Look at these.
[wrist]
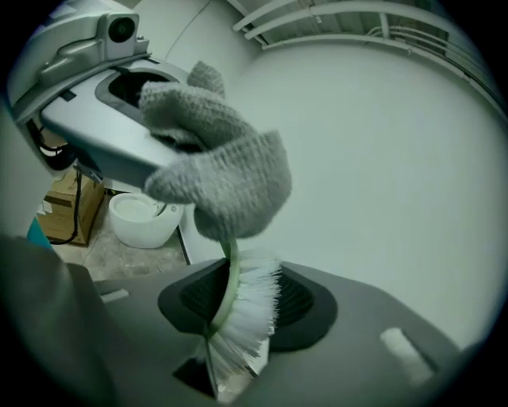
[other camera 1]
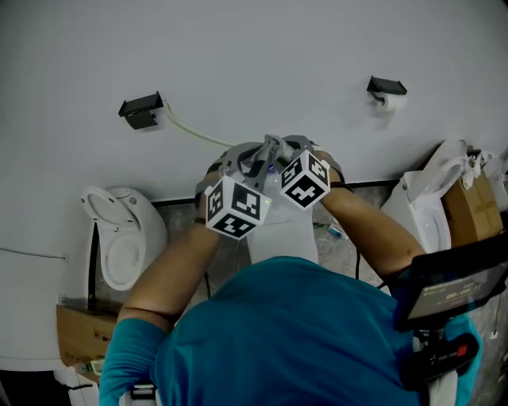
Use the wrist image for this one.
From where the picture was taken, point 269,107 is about 69.4 centimeters away.
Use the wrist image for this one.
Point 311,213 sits 46.8 centimeters from the camera.
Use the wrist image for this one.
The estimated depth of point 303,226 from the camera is 48.1 centimeters.
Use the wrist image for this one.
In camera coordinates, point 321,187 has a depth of 45.4 centimeters.
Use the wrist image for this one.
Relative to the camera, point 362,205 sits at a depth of 35.0 centimeters.
